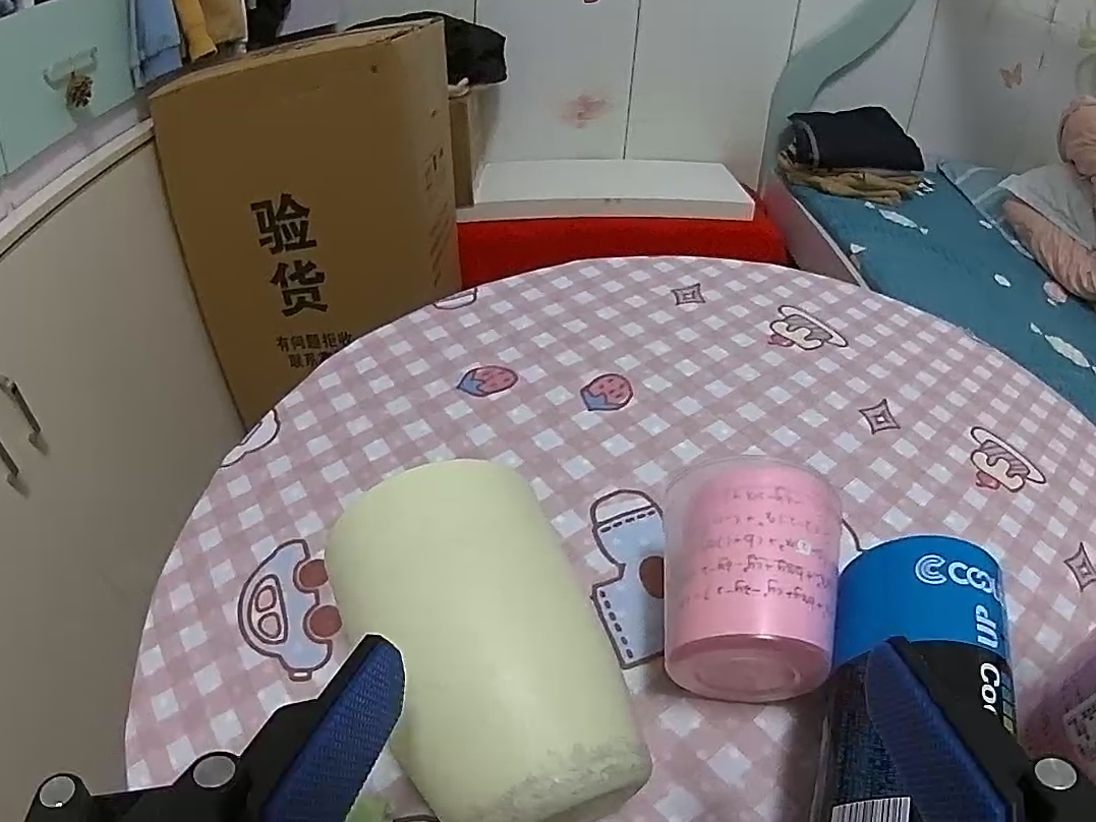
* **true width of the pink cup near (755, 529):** 5.7 cm
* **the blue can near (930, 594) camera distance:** 17.8 cm
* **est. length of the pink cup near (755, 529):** 8.5 cm
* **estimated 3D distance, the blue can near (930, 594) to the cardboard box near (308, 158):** 94.7 cm
